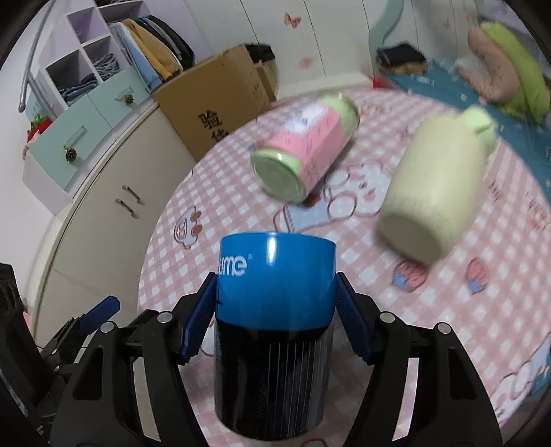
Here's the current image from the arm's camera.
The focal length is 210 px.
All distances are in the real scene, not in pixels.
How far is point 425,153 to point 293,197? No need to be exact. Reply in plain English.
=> distance from point 425,153 to point 293,197 is roughly 129 mm
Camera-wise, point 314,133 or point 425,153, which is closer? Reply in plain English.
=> Comparing point 314,133 with point 425,153, the nearer to the camera is point 425,153.
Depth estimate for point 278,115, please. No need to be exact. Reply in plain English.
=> In camera coordinates, point 278,115 has a depth of 361 mm.
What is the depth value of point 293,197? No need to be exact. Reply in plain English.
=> The distance from the camera to point 293,197 is 206 mm.
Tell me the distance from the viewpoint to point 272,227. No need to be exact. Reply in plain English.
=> Measured from the camera, point 272,227 is 213 mm away.
